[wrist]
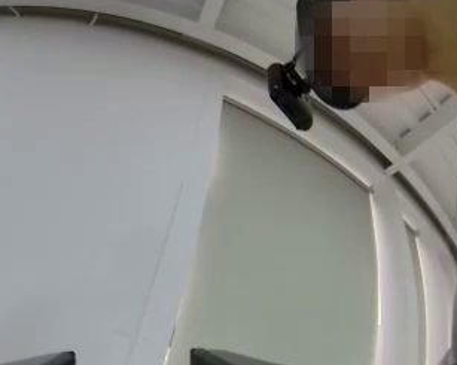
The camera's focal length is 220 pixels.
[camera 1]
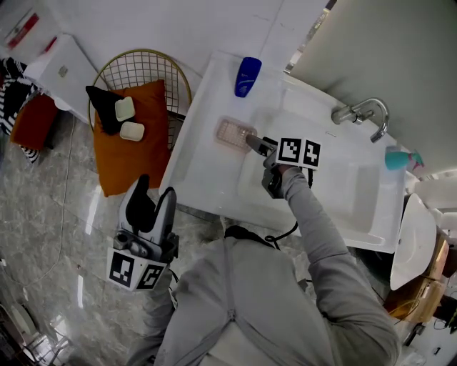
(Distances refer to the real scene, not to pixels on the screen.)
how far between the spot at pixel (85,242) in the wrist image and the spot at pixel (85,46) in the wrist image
approximately 128.4 cm
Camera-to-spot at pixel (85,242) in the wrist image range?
approximately 51.0 cm
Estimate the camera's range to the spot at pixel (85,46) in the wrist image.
approximately 115.7 cm
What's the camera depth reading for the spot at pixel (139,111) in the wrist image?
approximately 96.1 cm
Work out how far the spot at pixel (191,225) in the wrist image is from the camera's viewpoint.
approximately 73.0 cm
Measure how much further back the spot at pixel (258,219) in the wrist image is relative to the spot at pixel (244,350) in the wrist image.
approximately 40.9 cm
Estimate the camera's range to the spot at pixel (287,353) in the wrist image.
approximately 82.7 cm
